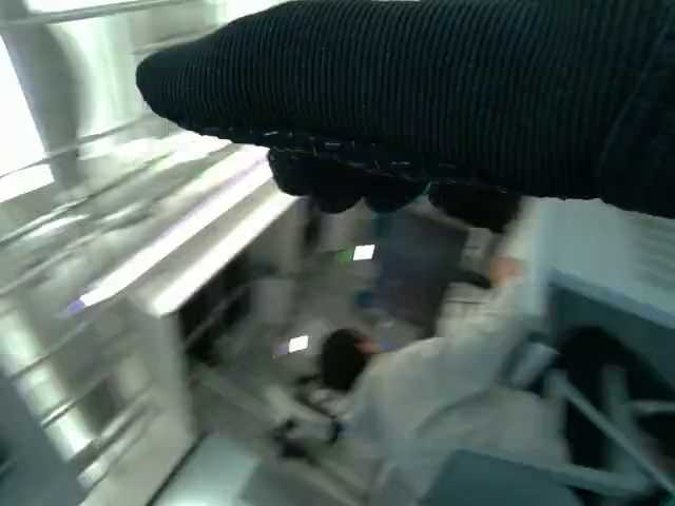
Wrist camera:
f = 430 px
- depth to pixel (494, 224): 2.03 metres.
- Euclidean distance pixel (494, 224) to pixel (368, 424): 1.24 metres.
- pixel (368, 424) z-depth: 1.20 metres.
